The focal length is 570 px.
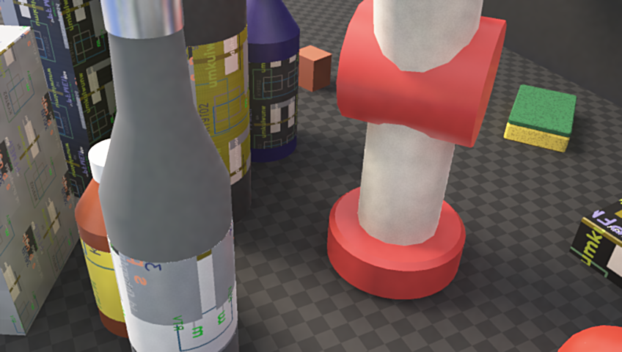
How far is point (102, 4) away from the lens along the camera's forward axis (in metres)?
0.211

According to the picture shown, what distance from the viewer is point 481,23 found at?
0.317m

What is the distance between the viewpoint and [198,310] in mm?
279

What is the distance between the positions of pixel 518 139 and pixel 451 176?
10.4 cm

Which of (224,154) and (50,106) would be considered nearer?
(50,106)

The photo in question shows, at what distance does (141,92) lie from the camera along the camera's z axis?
0.732 feet

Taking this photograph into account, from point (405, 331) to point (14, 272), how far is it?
9.70 inches

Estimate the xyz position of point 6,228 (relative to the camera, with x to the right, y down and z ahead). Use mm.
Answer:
(-176, 30, 330)

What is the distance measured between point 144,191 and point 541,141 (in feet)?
1.474

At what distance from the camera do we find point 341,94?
1.113 feet

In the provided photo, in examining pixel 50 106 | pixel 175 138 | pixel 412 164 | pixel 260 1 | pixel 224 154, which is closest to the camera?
pixel 175 138

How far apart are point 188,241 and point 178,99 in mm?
64

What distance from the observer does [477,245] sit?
1.471 feet

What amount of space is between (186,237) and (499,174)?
0.364 meters

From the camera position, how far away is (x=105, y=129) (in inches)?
17.48

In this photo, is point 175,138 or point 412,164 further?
point 412,164

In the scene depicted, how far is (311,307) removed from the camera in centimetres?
38.8

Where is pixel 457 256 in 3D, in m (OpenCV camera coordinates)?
(0.102, 0.056, 0.395)

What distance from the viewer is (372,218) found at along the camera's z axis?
39.1 cm

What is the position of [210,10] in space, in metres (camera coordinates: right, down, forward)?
(-0.062, -0.102, 0.351)

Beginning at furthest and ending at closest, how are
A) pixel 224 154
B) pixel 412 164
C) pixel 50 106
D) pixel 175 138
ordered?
pixel 224 154, pixel 50 106, pixel 412 164, pixel 175 138

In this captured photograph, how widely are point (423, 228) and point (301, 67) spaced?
324 millimetres
